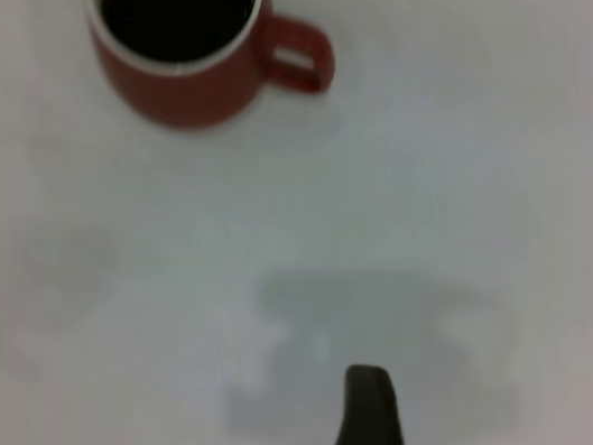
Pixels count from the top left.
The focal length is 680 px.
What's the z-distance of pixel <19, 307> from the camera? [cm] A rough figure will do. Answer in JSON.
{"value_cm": 37}
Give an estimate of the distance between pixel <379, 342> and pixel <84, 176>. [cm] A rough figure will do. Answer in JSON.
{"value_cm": 19}
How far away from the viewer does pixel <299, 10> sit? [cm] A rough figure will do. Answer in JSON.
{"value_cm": 41}
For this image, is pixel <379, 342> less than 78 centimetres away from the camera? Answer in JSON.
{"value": true}
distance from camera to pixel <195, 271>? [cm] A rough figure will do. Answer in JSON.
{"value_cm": 38}
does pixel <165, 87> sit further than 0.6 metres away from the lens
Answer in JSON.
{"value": false}
